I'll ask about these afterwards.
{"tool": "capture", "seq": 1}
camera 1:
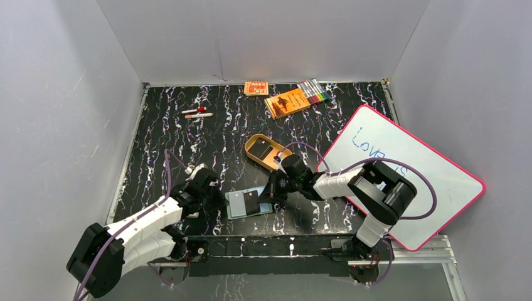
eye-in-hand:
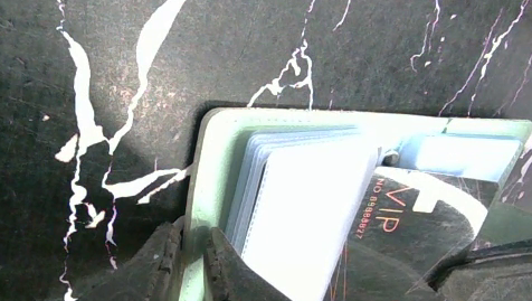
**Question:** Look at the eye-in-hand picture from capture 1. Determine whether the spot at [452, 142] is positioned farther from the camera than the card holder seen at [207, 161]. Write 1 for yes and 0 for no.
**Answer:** 1

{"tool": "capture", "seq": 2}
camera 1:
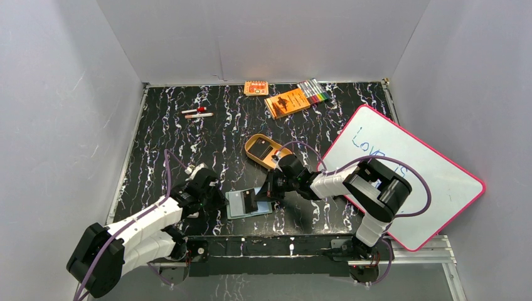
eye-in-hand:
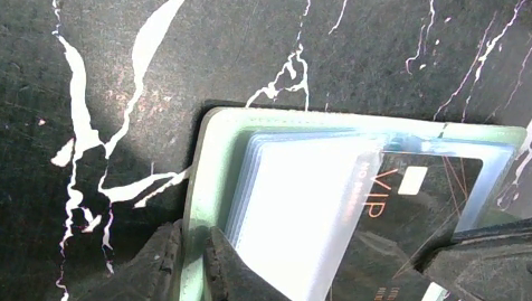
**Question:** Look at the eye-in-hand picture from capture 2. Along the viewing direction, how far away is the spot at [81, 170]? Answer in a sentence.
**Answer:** The photo places the spot at [81, 170] at a depth of 12.1 centimeters.

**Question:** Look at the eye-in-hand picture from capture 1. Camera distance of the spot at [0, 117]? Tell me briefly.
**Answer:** The depth of the spot at [0, 117] is 10.4 centimeters.

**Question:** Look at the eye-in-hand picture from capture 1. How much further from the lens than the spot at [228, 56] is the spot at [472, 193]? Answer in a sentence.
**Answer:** Subtracting the depth of the spot at [228, 56] from that of the spot at [472, 193] gives 6.7 centimeters.

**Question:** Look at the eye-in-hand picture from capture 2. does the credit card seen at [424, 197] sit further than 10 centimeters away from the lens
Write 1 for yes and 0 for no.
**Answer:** 1

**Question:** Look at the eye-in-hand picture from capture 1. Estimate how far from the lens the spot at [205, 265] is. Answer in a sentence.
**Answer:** The spot at [205, 265] appears at a camera distance of 14.3 centimeters.

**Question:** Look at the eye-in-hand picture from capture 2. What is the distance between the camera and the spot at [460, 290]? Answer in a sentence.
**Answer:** From where the picture was taken, the spot at [460, 290] is about 19.3 centimeters away.

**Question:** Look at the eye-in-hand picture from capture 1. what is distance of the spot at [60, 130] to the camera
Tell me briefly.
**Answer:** The spot at [60, 130] sits 11.4 centimeters from the camera.

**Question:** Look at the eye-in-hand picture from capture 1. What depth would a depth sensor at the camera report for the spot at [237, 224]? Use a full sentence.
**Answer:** The distance between the camera and the spot at [237, 224] comes out to 14.9 centimeters.

